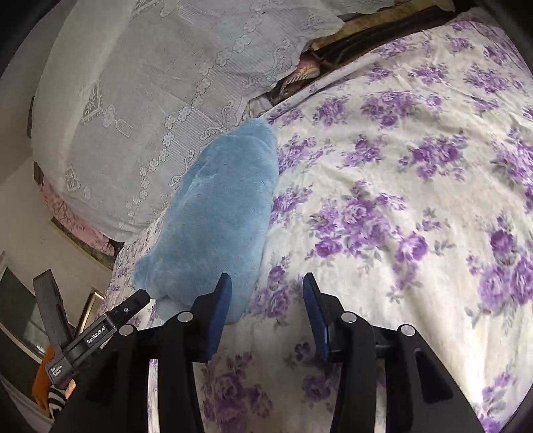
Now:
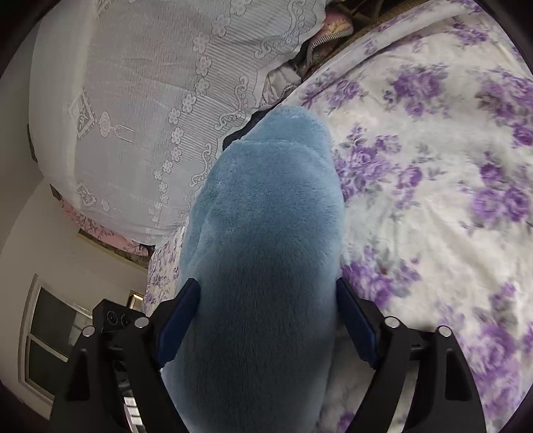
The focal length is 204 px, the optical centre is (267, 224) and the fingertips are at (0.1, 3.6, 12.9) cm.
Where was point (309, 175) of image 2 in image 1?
[260, 154]
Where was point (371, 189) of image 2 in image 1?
[295, 163]
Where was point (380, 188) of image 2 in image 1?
[299, 162]
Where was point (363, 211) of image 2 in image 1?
[289, 174]
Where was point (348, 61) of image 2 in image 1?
[299, 96]
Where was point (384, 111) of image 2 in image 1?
[311, 125]
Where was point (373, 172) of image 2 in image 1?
[299, 156]
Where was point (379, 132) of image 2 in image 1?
[306, 136]
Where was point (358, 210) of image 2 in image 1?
[287, 175]
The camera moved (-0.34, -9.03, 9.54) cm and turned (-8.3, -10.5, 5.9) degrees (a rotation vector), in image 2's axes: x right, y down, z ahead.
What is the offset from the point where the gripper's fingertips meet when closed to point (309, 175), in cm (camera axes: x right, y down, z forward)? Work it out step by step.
Same point in image 1: (260, 154)
Lens distortion: too large to triangulate
Depth ≈ 11.9 cm
Right of the camera ≈ 2.5 cm
Down from the camera ≈ -3.0 cm
Offset = (right, down, depth) - fingertips = (2.5, -3.0, 11.9) - (0.1, 3.6, 12.9) = (2.4, -6.6, -1.0) cm
Is that point where the fingertips would close? no
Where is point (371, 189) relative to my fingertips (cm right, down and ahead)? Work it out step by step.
Same point in image 1: (295, 163)
Lens distortion: noticeable, but triangulation still works here
Without the rotation = (295, 163) rotated by (8.3, 10.5, -5.9) degrees = (329, 121)
Disparity in y = 121 - 189 = -68 px
Pixels from centre = 121 - 224 = -103 px
Depth = (focal length × move down - pixels from centre × move ahead) / disparity = (204 × (-9.03) - (-103) × 9.54) / (-68) = (-1842.12 - (-982.62)) / (-68) = -859.5 / (-68) = 12.6 cm
Right of the camera ≈ 7.2 cm
Down from the camera ≈ -2.4 cm
Offset = (right, down, depth) - fingertips = (7.2, -2.4, 12.6) - (0.1, 3.6, 12.9) = (7.1, -6.0, -0.3) cm
Is that point where the fingertips would close? no
